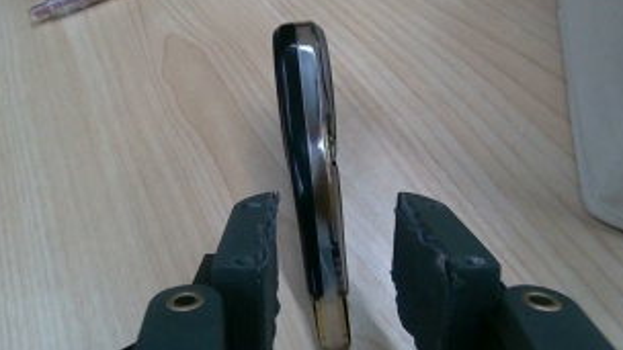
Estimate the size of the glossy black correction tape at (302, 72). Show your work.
Real span ≈ 8.4 cm
Edge pixels: (297, 22), (330, 348)
Span in pixels = √((330 − 297)² + (348 − 22)²) = 328 px
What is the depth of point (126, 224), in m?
0.159
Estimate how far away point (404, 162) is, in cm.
16.2
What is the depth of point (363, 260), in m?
0.141
